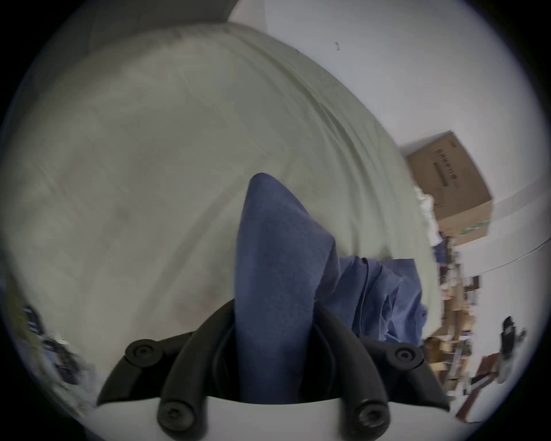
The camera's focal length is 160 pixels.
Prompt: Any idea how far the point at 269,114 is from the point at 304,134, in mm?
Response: It's about 68 mm.

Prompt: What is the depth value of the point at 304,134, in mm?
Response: 247 mm from the camera.

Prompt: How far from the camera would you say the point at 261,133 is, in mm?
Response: It's roughly 197 mm from the lens.

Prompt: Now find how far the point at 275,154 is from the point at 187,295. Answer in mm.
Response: The distance is about 184 mm.

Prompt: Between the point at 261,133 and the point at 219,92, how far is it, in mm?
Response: Roughly 98 mm.

